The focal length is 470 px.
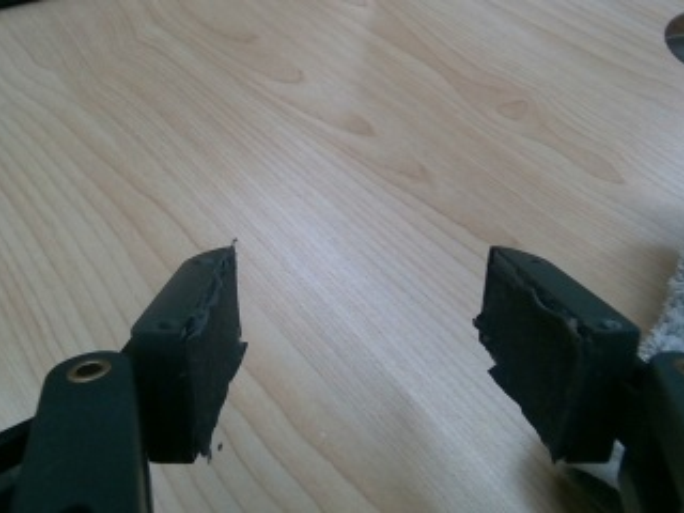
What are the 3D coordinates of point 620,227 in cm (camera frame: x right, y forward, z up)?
(11.4, 19.4, 1.2)

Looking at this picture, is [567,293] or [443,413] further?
[443,413]

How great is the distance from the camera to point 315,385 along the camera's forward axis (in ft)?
0.558

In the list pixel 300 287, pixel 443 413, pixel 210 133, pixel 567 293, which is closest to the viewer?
pixel 567 293

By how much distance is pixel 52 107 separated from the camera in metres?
0.236

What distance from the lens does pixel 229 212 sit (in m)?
0.204

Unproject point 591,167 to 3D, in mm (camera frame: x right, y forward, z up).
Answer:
(109, 207, 39)

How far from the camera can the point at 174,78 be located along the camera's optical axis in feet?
0.795

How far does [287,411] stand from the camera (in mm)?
166

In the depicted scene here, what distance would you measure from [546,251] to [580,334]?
129mm

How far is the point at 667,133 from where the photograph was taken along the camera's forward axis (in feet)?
0.702

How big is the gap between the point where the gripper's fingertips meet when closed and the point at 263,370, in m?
0.078

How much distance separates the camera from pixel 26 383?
0.174m

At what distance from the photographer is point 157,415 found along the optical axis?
7.0cm

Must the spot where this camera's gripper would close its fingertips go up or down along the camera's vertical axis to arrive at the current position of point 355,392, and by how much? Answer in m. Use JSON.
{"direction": "down", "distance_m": 0.043}

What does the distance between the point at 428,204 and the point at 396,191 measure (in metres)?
0.015

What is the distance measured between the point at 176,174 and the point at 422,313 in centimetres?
12.9

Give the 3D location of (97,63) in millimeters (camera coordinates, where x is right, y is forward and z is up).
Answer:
(-135, 250, 107)

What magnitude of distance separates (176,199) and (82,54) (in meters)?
0.122

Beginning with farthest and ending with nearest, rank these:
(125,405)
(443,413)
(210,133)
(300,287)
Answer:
(210,133)
(300,287)
(443,413)
(125,405)

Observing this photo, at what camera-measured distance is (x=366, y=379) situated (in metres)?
0.170

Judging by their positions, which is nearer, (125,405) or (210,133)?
(125,405)

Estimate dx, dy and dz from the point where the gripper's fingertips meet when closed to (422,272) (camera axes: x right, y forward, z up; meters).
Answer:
(0.028, 0.075, 0.000)

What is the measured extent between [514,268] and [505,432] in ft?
0.312

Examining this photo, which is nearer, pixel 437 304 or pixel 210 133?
pixel 437 304

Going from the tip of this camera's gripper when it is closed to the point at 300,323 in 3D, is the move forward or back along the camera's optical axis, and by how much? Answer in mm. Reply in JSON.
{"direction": "forward", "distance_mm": 68}

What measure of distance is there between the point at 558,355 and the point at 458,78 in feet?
0.629
